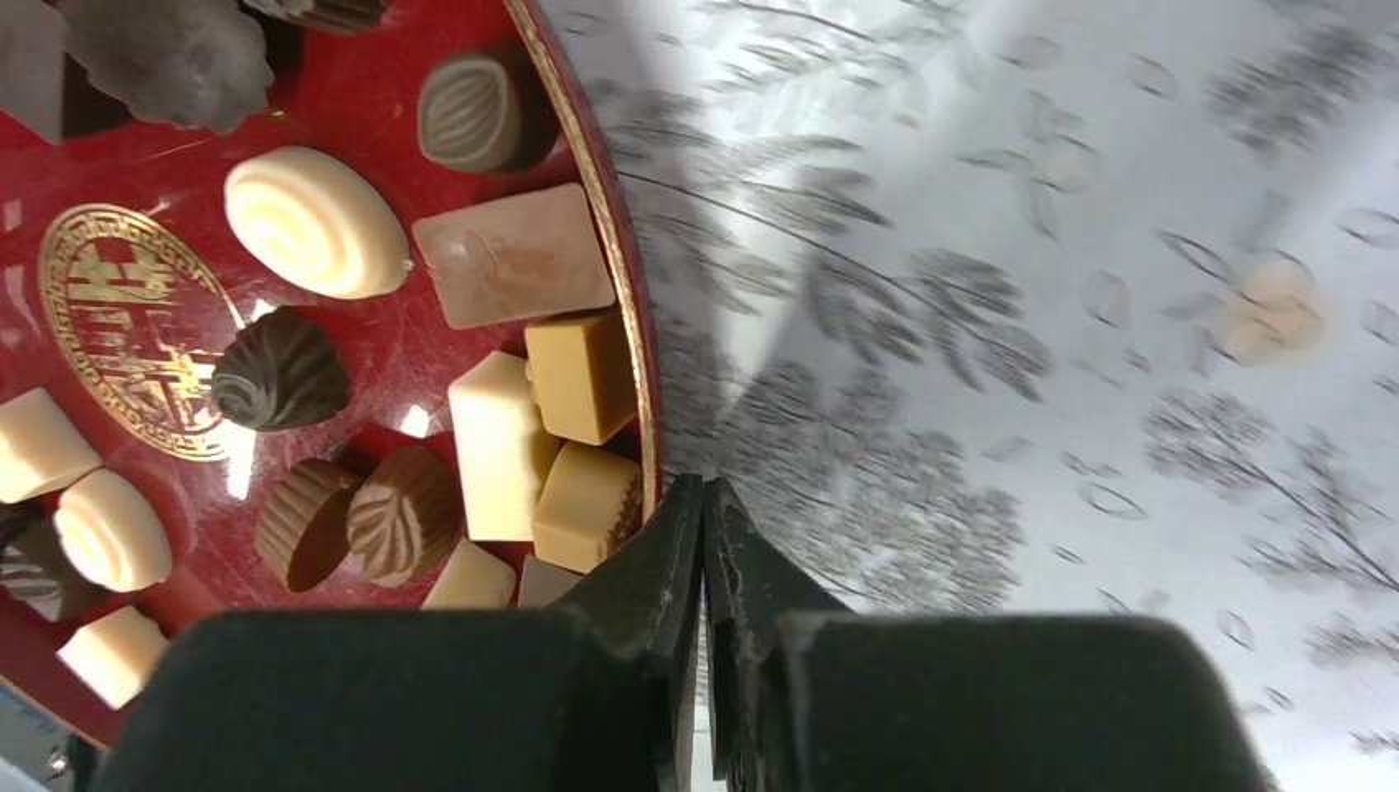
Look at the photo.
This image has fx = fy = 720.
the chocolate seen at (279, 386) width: 0.031 meters
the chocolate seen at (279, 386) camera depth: 0.161 meters
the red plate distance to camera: 0.186 meters
